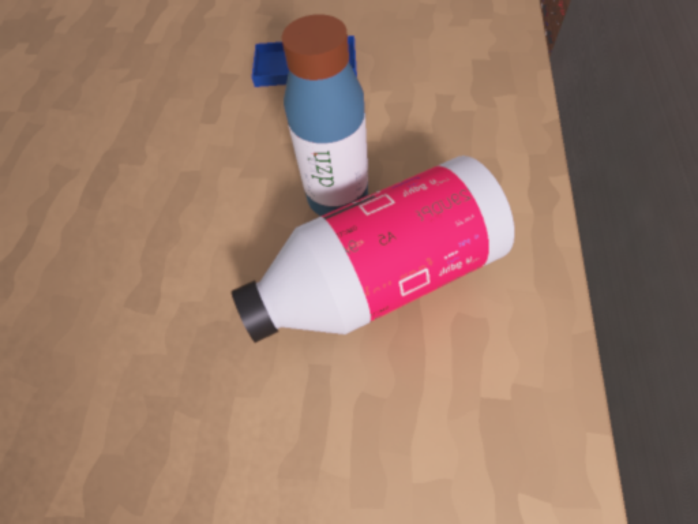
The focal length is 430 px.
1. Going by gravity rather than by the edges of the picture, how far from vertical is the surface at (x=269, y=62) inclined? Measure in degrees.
90
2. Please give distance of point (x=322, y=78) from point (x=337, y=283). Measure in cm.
9.5
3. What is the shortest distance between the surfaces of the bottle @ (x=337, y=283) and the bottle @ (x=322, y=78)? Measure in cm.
1.9
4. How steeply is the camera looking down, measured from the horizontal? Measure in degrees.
61
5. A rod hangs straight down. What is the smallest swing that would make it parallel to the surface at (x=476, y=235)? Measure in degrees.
39
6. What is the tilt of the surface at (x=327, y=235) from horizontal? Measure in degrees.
10
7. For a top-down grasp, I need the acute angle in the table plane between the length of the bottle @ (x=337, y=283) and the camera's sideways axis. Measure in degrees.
26
